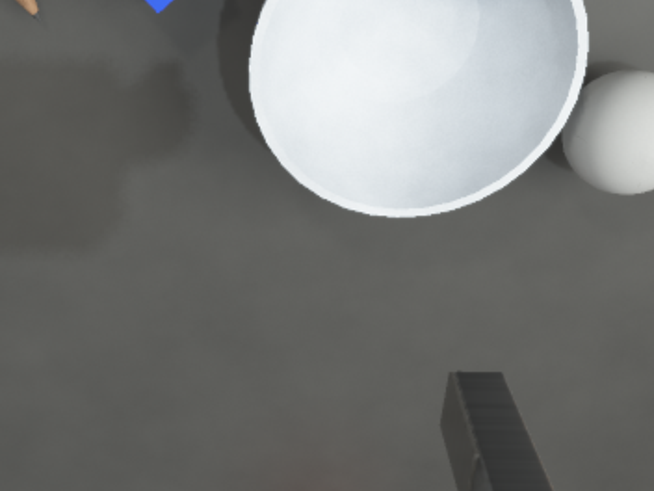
the ball at pixel 628,132 depth estimate (millimetres): 363
the surface at 136,116 or the surface at 640,289 in front: surface at 136,116
point-to-point distance the ball at pixel 628,132–the bowl at pixel 417,54 (millimetres): 75
viewer distance to the bowl at pixel 417,54 (millimetres): 380
